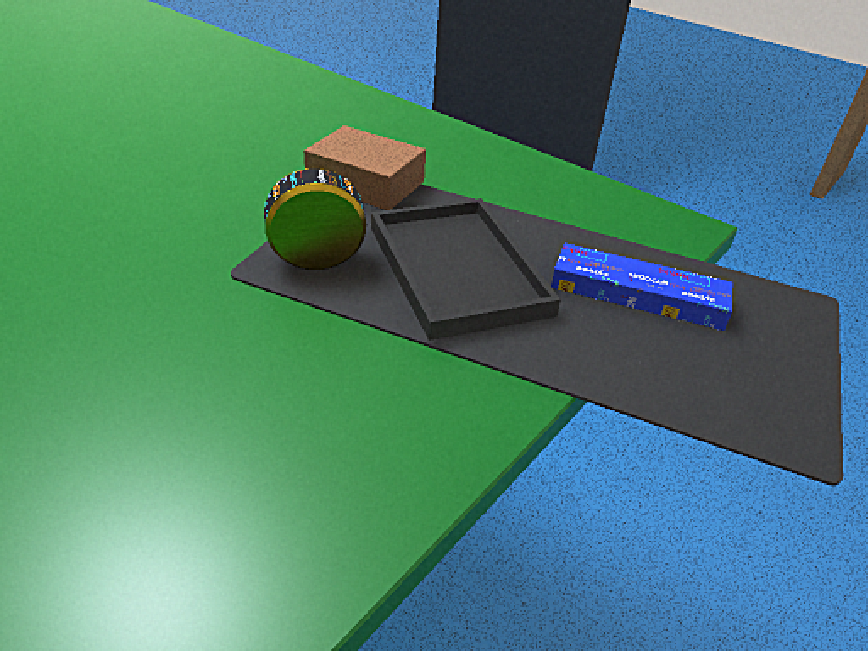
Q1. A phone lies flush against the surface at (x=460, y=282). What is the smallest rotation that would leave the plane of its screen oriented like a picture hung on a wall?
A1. 90°

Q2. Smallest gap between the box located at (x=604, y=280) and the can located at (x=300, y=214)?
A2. 16.7 centimeters

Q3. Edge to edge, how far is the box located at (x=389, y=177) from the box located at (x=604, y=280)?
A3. 18.0 centimeters

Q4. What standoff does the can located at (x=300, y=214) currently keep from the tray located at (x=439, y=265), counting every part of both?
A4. 2.2 centimeters

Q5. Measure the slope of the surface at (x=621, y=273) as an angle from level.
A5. 1°

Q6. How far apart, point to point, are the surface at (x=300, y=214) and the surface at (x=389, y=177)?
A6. 13.4 centimeters

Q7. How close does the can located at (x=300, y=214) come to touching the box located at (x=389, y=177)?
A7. 7.4 centimeters

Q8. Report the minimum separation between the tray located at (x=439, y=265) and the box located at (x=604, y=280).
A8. 1.3 centimeters

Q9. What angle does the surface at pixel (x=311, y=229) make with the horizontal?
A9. 90°

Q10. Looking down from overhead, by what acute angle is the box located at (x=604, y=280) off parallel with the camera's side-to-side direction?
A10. 19°

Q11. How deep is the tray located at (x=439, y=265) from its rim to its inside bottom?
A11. 1.2 centimeters

